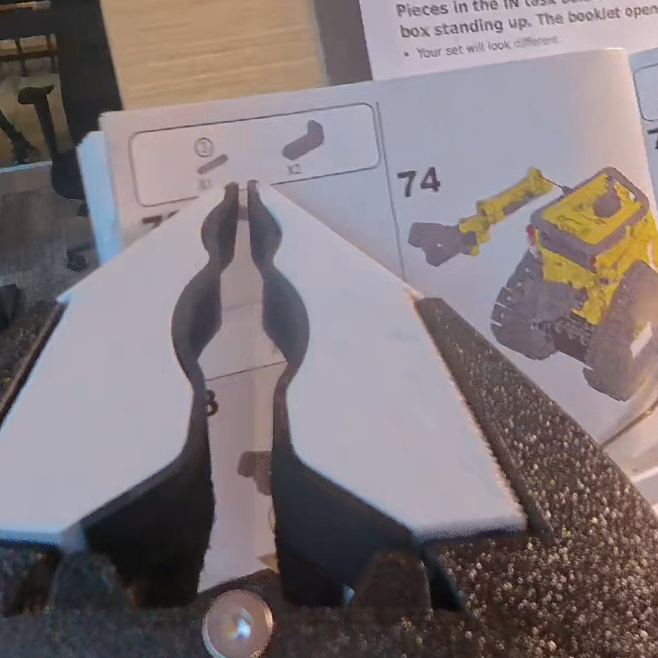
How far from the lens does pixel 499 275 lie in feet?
0.61

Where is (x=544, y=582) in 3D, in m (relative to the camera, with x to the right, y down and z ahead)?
(0.021, 0.024, 0.067)

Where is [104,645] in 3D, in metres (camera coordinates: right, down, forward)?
(-0.020, 0.027, 0.053)

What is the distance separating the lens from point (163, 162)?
143 mm

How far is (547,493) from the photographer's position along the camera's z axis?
7.4cm

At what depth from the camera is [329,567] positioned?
0.08 metres

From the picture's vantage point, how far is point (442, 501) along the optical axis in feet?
0.24

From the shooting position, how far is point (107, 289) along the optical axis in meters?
0.10

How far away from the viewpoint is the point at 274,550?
176mm

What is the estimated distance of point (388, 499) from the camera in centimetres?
7.1

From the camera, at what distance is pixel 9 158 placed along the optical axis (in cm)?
321.5

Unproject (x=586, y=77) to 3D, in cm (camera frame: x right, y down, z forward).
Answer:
(7.9, -8.0, 18.8)
